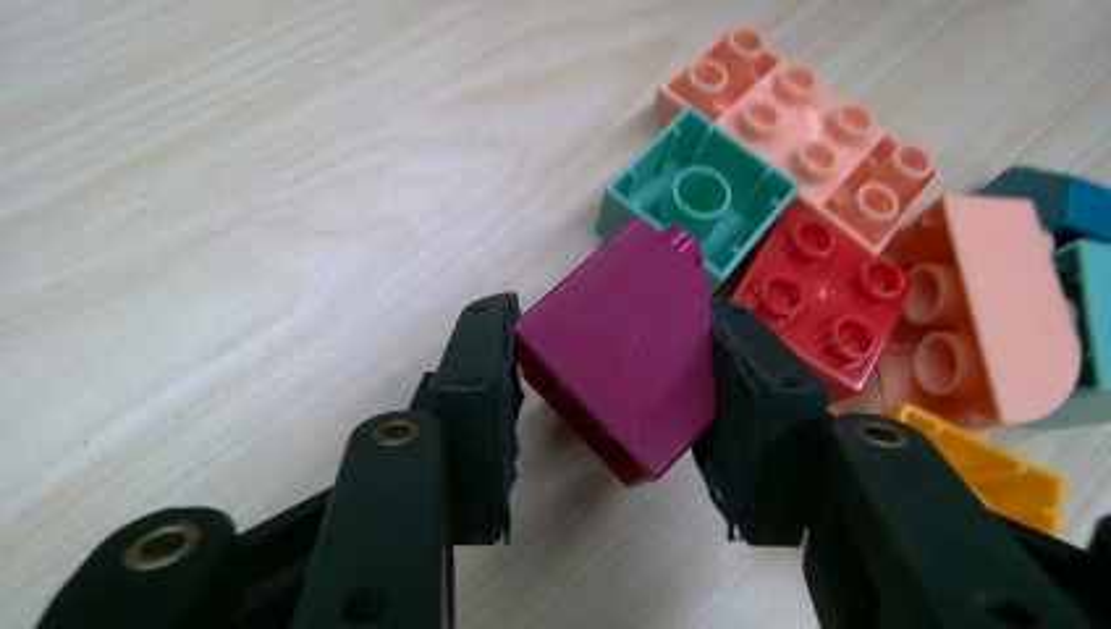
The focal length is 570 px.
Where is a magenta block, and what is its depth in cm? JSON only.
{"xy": [614, 349], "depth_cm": 9.0}
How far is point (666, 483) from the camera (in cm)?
12.2
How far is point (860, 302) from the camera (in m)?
0.119
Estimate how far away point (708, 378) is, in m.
0.089
